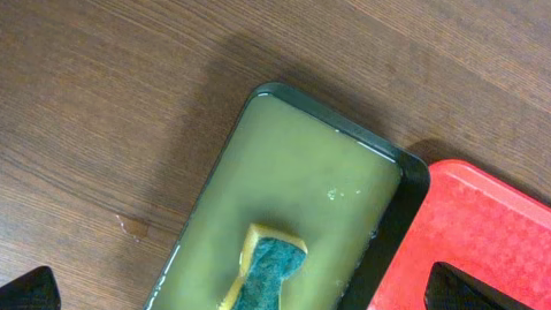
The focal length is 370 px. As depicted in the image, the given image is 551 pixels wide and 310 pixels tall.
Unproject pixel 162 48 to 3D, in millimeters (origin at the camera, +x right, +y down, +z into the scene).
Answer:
(-99, -93, 319)

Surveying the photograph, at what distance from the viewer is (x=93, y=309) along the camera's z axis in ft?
1.079

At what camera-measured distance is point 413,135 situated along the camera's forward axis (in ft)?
1.266

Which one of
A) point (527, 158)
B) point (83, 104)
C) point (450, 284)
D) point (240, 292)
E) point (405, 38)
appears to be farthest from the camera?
point (527, 158)

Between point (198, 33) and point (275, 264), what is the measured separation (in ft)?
0.710

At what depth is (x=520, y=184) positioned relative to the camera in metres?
0.423

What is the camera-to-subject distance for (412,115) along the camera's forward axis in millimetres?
383

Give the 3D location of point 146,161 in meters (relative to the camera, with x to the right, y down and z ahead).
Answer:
(-0.116, 0.006, 0.326)

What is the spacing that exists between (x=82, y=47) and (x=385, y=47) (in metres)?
0.278

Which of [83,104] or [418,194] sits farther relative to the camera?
[418,194]

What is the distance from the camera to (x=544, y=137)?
1.389ft

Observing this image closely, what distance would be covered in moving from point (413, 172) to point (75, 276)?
32.5cm

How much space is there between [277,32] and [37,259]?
0.296 meters

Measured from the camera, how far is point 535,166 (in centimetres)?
42.5

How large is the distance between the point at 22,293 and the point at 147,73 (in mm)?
269

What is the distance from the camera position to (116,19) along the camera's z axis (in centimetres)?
30.8

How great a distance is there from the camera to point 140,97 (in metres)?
0.319

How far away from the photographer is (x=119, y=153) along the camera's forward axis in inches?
12.59

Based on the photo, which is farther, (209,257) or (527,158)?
(527,158)

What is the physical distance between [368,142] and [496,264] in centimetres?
21.1

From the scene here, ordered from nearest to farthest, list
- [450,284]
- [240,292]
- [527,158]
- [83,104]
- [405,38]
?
[450,284] < [83,104] < [240,292] < [405,38] < [527,158]

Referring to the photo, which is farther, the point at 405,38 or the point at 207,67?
the point at 405,38

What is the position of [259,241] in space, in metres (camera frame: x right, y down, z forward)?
(-0.015, 0.077, 0.335)
